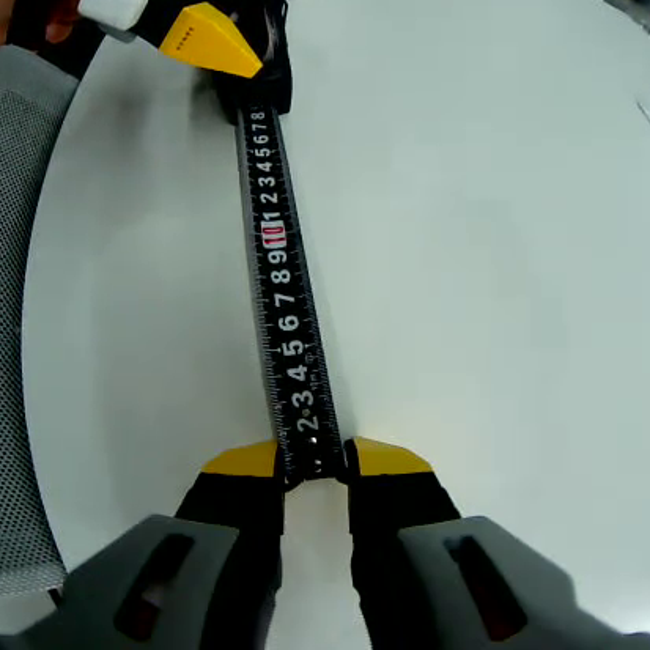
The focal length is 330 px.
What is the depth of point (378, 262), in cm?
15.0
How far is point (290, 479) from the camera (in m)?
0.105
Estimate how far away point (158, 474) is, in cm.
12.3
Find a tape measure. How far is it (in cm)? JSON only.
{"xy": [295, 375], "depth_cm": 12.1}
